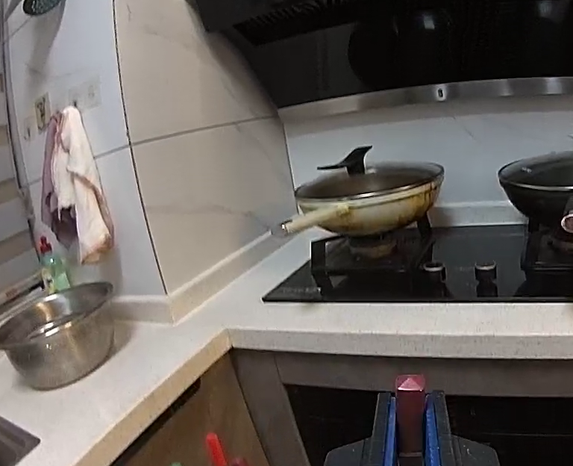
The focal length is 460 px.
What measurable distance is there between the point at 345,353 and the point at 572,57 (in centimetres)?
79.0

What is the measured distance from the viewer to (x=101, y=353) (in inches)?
31.29

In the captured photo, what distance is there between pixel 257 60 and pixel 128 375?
79.6 cm

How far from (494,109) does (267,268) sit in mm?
674

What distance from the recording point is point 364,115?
120.0 centimetres

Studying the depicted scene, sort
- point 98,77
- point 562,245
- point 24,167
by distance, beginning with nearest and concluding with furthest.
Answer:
1. point 562,245
2. point 98,77
3. point 24,167

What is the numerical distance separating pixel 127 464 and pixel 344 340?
1.299ft

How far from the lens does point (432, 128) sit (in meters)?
1.122

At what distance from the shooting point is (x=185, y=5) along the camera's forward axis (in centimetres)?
95.4

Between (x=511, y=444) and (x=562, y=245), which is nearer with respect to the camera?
(x=511, y=444)

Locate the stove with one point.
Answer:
(470, 263)

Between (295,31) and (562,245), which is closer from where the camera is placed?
(562,245)

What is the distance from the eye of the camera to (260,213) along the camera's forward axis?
1.208m

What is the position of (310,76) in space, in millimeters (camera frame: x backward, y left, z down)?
(-1133, -45, -395)

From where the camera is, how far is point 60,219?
3.056 feet

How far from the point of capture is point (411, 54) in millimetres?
994

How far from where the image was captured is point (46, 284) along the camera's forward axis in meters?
1.024

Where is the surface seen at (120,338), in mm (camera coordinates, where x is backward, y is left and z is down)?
(-895, 350, 200)
